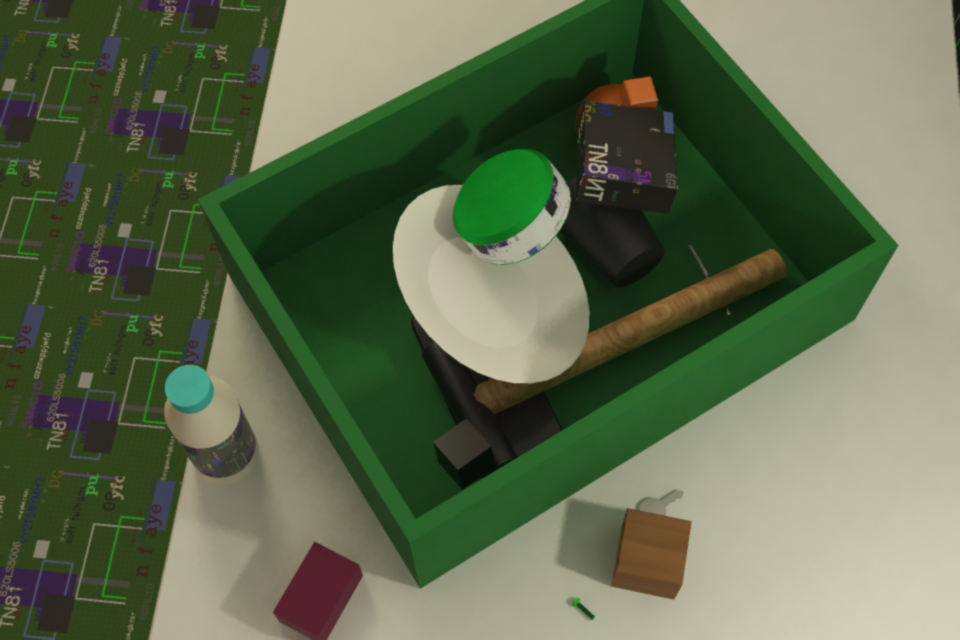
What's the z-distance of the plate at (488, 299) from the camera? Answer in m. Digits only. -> 0.929
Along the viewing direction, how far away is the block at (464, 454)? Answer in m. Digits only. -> 0.866
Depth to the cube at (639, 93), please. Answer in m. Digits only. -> 0.975
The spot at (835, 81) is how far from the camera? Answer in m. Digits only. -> 1.085
